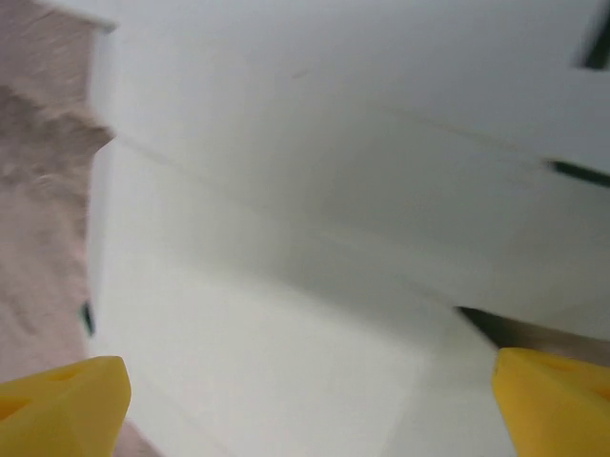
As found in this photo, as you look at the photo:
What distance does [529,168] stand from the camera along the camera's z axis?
100 mm

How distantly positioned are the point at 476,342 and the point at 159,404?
15.7cm

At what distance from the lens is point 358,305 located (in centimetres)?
12.9

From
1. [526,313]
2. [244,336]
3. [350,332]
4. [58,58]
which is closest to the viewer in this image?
[526,313]

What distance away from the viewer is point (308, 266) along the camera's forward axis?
0.137 metres

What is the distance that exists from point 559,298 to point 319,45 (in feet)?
0.349

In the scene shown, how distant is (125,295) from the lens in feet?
0.627

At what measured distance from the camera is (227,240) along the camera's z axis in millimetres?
154

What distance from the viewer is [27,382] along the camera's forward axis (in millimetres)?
77

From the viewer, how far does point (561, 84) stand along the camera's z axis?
9.5 centimetres

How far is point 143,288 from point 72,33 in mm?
135

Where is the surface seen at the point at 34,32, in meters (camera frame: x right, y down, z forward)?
(-0.149, -0.108, 0.203)

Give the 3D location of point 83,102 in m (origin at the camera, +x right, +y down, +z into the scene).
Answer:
(-0.115, -0.065, 0.190)

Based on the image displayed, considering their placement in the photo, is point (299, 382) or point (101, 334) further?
point (101, 334)

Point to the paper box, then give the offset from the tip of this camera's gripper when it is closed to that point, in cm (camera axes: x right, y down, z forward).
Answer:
(315, 219), offset (0.2, -3.9, 4.0)

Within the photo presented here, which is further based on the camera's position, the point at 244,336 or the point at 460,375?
the point at 244,336

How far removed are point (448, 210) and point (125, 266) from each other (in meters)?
0.157

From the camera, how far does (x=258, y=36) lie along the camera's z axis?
136 mm
